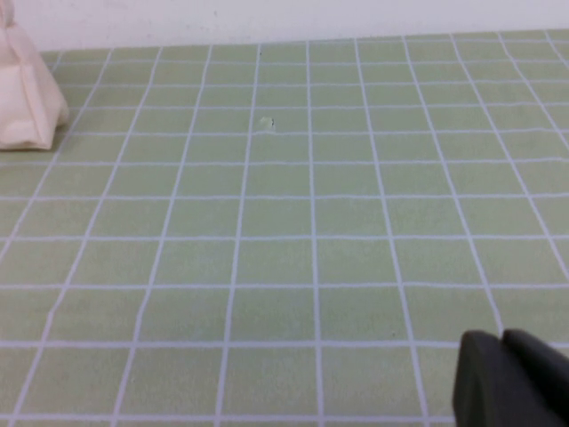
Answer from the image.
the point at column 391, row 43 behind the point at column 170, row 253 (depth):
20.9 centimetres.
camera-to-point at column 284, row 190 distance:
38.2 centimetres.
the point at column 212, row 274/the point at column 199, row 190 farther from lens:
The point at column 199, row 190.
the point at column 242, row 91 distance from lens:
48.6 centimetres.
